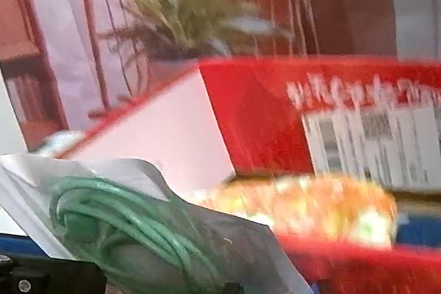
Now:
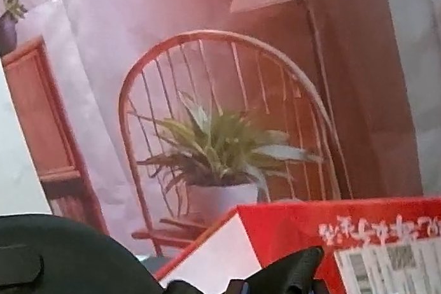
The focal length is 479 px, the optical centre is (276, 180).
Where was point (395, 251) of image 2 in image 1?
[370, 118]
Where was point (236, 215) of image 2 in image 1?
[197, 72]
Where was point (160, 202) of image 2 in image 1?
[119, 78]
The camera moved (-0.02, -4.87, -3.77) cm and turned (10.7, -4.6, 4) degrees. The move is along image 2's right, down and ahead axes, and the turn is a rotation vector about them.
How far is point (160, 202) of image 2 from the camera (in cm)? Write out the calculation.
Match in image 1: (119, 78)
Lens distortion: too large to triangulate
Depth ≈ 87.2 cm
